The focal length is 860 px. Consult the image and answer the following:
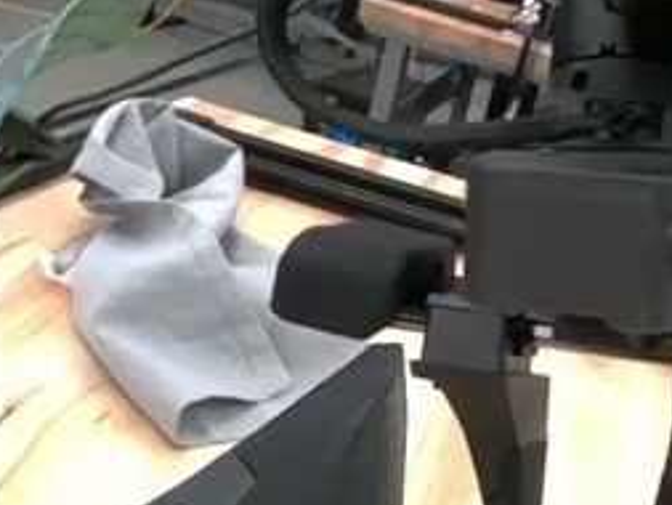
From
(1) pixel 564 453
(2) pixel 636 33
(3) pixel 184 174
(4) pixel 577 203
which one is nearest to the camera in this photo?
(4) pixel 577 203

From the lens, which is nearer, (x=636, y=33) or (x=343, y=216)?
(x=636, y=33)

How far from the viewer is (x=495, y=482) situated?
240 millimetres

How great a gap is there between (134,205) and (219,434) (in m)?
0.173

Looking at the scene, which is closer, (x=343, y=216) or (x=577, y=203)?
(x=577, y=203)

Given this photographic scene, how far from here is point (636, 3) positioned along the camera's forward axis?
0.214 metres

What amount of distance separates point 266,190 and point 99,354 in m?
0.296

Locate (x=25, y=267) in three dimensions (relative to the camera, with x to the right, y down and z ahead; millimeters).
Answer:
(-177, 8, 528)

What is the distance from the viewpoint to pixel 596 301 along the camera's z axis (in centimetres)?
17.1

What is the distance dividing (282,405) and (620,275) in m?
0.303

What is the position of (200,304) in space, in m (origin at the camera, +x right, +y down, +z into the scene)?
(-0.068, 0.027, 0.463)

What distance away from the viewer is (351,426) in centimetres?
8.0

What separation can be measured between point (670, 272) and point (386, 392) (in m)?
0.097

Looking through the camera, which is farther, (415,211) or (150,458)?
(415,211)

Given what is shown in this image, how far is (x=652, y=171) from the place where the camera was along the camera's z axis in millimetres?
170

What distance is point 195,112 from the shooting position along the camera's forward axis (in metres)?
0.822

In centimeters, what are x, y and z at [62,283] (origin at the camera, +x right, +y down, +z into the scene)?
(-15.4, 1.7, 52.0)

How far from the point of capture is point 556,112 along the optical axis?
22.4cm

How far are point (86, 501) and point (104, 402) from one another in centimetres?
6.9

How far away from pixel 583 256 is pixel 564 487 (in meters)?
0.296

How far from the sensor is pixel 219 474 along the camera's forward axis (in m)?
0.072

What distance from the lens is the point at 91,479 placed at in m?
0.384

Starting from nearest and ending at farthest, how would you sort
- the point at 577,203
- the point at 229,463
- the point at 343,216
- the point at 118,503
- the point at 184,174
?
the point at 229,463 < the point at 577,203 < the point at 118,503 < the point at 184,174 < the point at 343,216
